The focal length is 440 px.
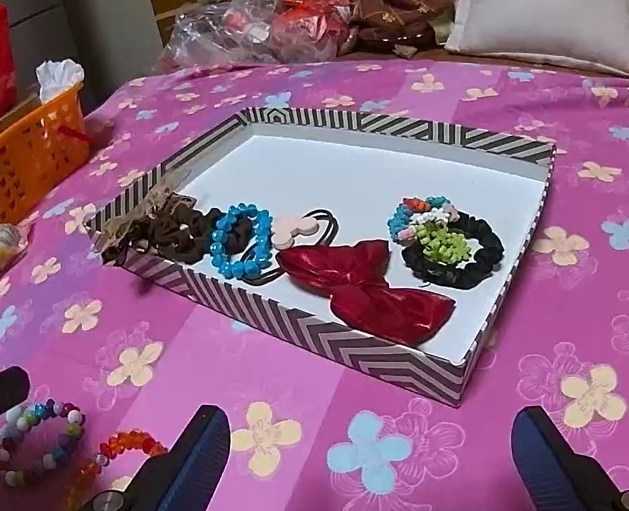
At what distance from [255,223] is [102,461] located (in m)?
0.204

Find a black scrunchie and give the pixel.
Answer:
[487,258]

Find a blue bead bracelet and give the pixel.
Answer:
(240,243)

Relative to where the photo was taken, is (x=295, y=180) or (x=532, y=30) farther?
(x=532, y=30)

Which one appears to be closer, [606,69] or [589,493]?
[589,493]

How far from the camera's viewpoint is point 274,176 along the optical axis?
40.1 centimetres

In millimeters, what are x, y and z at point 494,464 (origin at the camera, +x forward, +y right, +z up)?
(166, 79, -92)

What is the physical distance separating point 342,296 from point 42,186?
54.0 centimetres

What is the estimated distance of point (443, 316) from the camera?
0.229 m

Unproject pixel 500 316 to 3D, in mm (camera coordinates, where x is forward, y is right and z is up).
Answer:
(230, 105, -34)

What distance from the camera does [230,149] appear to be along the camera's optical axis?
46.4cm

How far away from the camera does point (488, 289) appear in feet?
0.805

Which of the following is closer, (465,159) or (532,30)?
(465,159)

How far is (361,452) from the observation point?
7.31 inches

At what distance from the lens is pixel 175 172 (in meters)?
0.412

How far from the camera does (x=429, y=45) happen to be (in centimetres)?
82.3

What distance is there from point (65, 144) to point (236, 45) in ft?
1.681

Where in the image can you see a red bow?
(367,291)

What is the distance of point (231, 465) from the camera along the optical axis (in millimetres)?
193

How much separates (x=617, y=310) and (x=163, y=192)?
13.99 inches

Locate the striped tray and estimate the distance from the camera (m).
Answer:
(332, 344), 0.215 m
